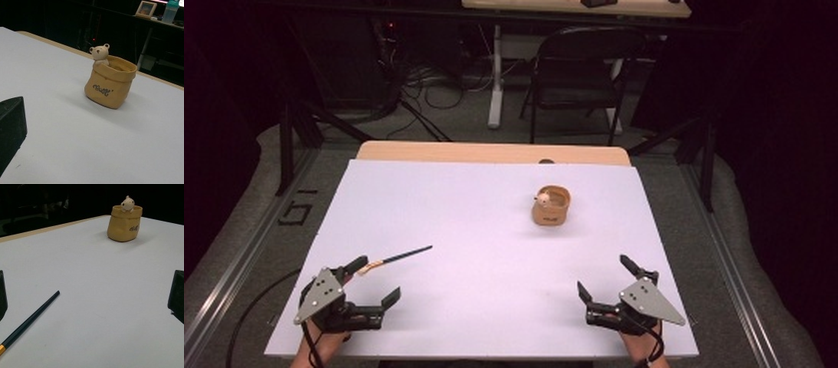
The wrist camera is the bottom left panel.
Operator: What's the distance to the pencil seen at x=28, y=325 from the camera position (centimetres)?
Robot: 19.8 cm
Operator: What's the distance to the pot seen at x=124, y=222 from the camera position (centimetres)?
Robot: 40.0 cm
Operator: Estimate the pot seen at x=124, y=222's real width, not how big it looks in the image. Measure in centimetres.
Robot: 7.3 cm
Operator: Need to know how long the pot seen at x=124, y=222 is before moving on. Measure in centimetres.
Robot: 10.3 cm
